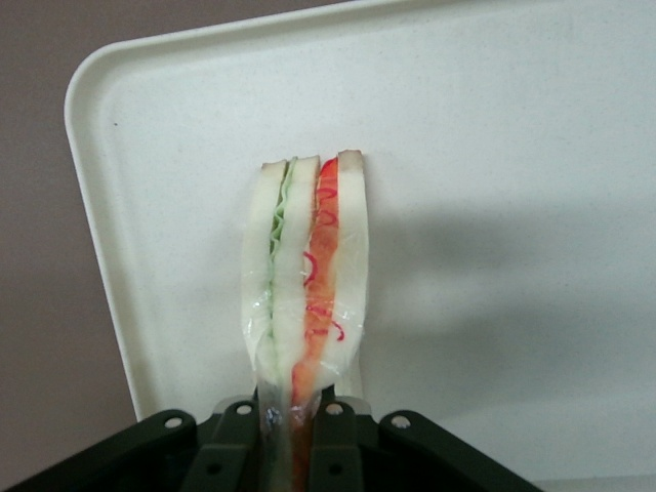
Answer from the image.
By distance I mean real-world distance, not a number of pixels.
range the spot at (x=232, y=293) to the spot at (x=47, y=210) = 11 cm
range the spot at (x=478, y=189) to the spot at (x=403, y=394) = 11 cm
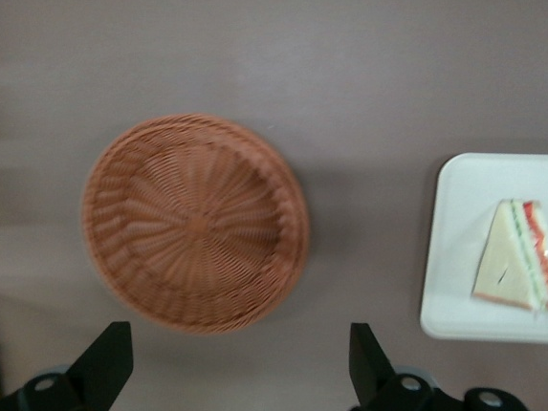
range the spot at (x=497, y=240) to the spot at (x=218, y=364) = 45 cm
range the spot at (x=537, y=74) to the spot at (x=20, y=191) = 71 cm
